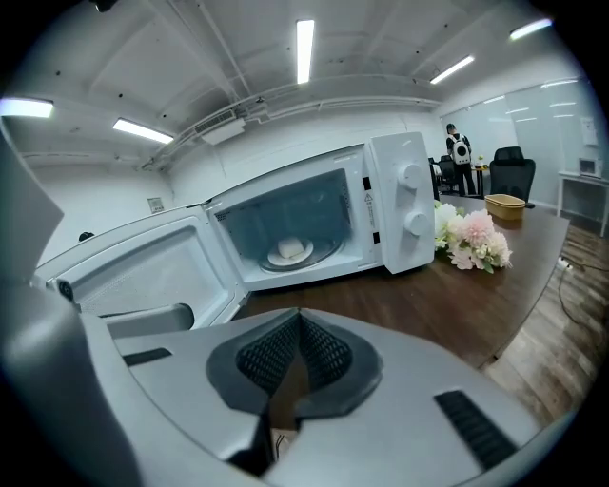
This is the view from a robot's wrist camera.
Q: Check whether the distance from the camera to the white dish at (283, 260) exceeds 53 centimeters. Answer yes or no.
A: No
Q: Quick one: the spot at pixel (427, 236) or the spot at pixel (257, 133), which is farther out from the camera?
A: The spot at pixel (257, 133)
Q: Estimate the distance from the camera to the spot at pixel (179, 312).
A: 9.9 centimeters
Q: distance camera the spot at pixel (428, 300)
A: 17.9 centimeters
Q: Farther one, the spot at pixel (189, 157) or the spot at pixel (357, 300)?
A: The spot at pixel (189, 157)
Q: What's the camera's distance to the spot at pixel (258, 130)?
A: 294.6 centimeters
